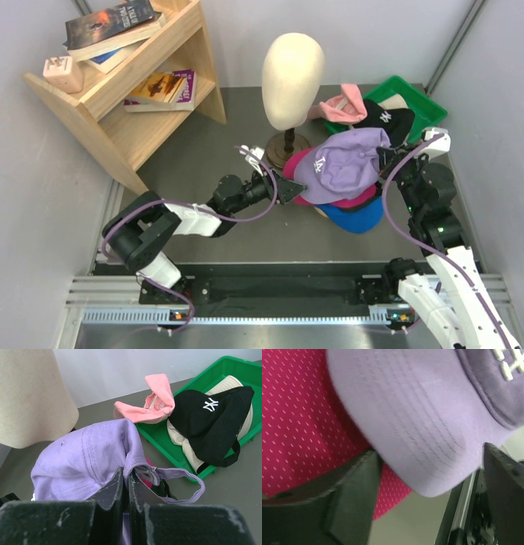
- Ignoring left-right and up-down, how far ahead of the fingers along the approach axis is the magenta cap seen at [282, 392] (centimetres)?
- Roughly 1.1 cm.
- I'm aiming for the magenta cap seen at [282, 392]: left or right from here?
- Left.
